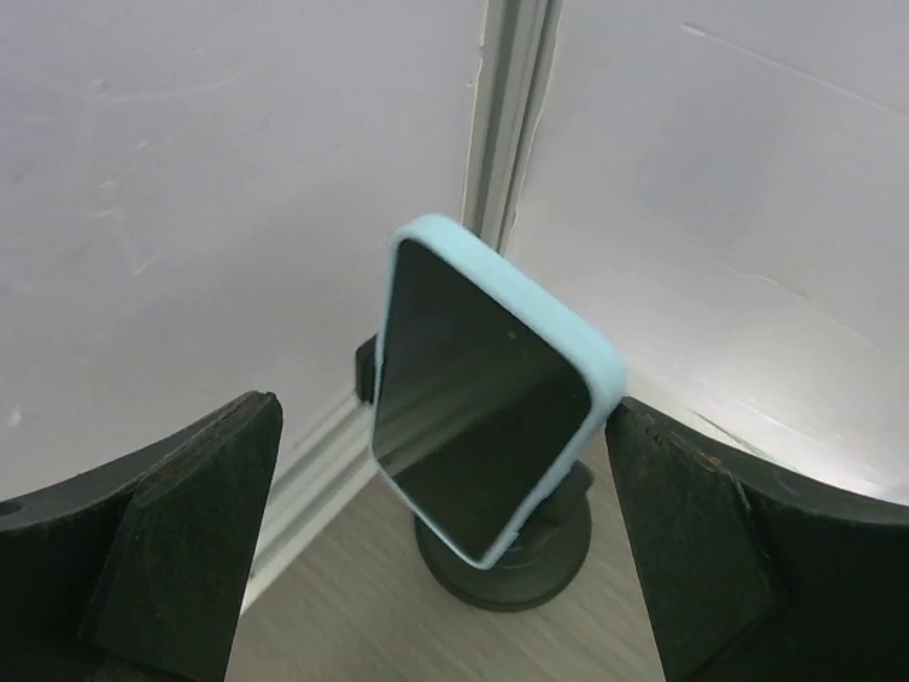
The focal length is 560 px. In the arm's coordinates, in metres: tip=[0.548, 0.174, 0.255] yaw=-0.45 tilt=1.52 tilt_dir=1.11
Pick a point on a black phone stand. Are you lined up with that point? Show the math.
Black phone stand: at (544, 560)
Going straight down, the gripper lands at: (409, 601)
Error right in the image ≈ 0.082 m
Error up in the image ≈ 0.022 m
Image right, in the arm's axes = (cos(yaw), sin(yaw)) = (cos(-0.45), sin(-0.45)) = (0.900, -0.435)
Image up, in the arm's axes = (-sin(yaw), cos(yaw)) = (0.435, 0.900)
Move = error right * image right + error up * image up = 0.082 * (0.900, -0.435) + 0.022 * (0.435, 0.900) = (0.083, -0.016) m
New position = tip + move = (0.548, 0.174) + (0.083, -0.016) = (0.631, 0.158) m
Length of the move = sqrt(0.083^2 + (-0.016)^2) = 0.085 m
Lined up (within 0.02 m)? 0.085 >= 0.02, so no
